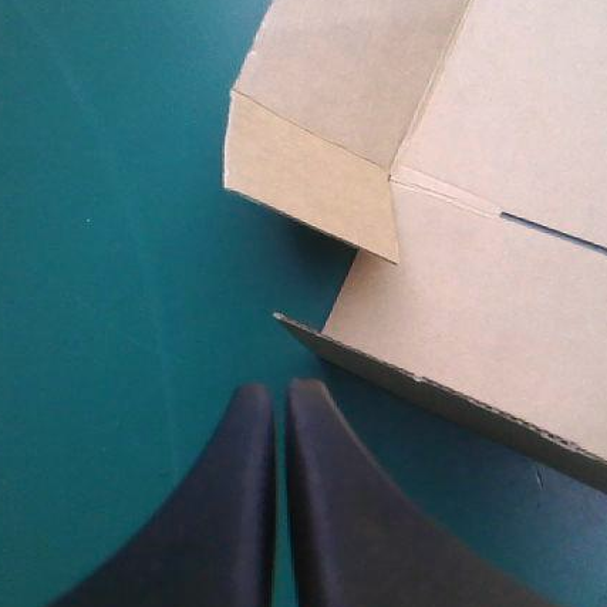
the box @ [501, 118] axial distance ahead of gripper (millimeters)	266
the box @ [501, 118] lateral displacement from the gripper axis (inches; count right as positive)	4.8
